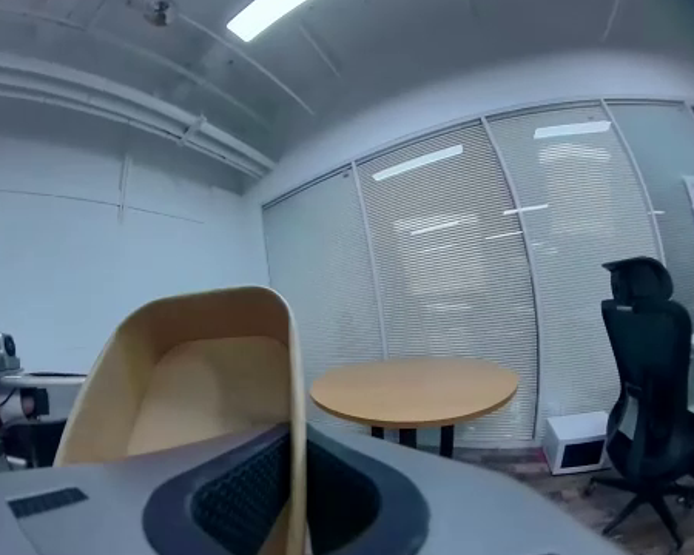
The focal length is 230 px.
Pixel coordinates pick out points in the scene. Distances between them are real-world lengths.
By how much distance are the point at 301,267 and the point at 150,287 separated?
1324 millimetres

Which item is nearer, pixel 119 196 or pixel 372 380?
pixel 372 380

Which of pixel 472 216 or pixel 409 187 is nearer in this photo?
pixel 472 216

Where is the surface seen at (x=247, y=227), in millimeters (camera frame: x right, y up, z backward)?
(-1090, 589, -2455)

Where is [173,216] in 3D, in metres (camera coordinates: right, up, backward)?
(-1.500, 0.599, -1.714)

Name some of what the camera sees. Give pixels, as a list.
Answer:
- tan container (193, 372)

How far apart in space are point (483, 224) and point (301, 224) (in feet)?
5.008

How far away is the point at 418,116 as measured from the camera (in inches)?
71.21

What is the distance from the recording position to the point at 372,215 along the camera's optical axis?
6.309 feet

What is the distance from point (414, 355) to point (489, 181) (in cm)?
136.4

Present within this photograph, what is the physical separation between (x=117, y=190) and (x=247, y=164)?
1.285 meters

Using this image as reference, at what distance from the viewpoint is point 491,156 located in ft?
5.132

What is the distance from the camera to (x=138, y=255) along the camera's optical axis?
1363 mm

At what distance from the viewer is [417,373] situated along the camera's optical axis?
1.149 metres

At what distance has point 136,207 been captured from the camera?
1422 millimetres

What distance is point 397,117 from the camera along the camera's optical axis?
1.885 metres

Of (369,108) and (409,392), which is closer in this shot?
(409,392)

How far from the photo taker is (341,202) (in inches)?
80.93
